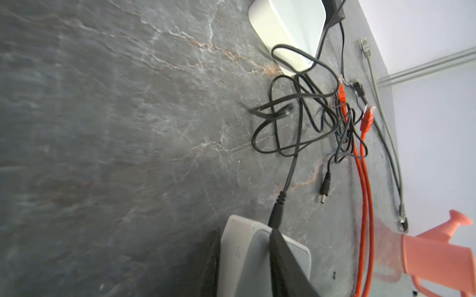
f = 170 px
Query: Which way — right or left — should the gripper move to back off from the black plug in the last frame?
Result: Left
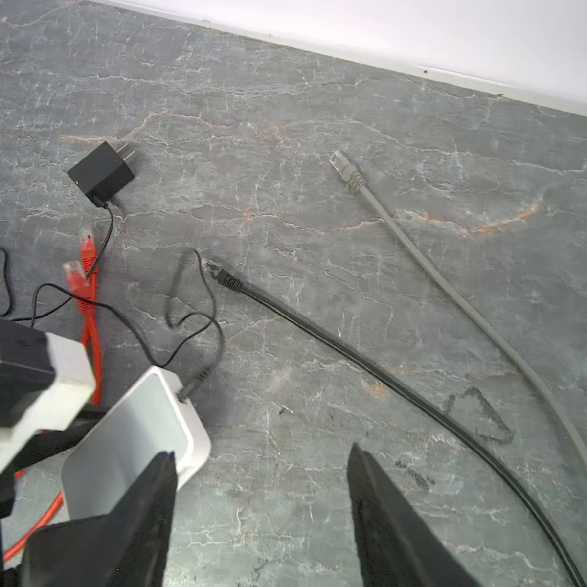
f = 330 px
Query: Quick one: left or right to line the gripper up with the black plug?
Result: Left
